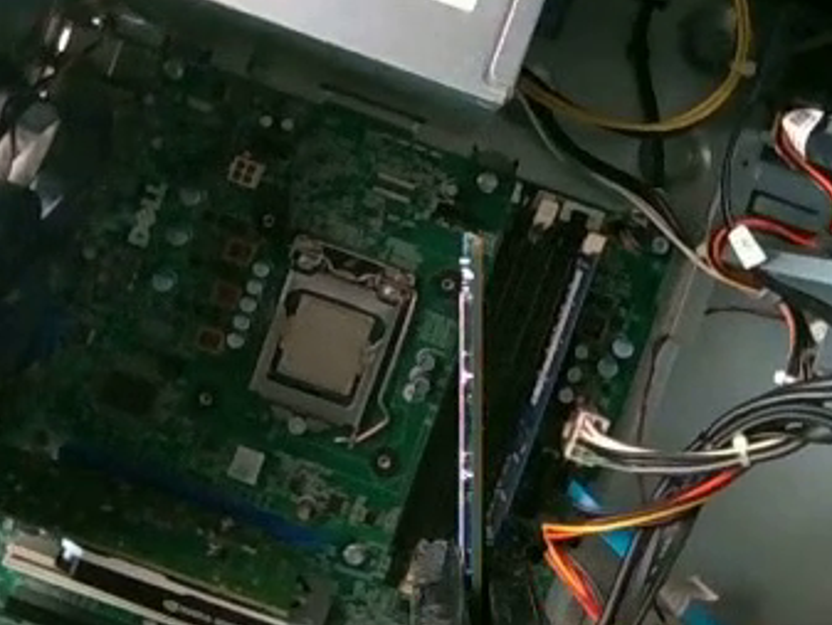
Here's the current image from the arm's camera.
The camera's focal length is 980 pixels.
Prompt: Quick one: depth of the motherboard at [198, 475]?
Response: That's 388 mm.

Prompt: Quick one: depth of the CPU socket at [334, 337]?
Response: That's 383 mm.

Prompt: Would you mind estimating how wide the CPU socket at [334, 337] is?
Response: Something like 50 mm.

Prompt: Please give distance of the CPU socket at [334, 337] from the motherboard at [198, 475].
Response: The distance is about 78 mm.

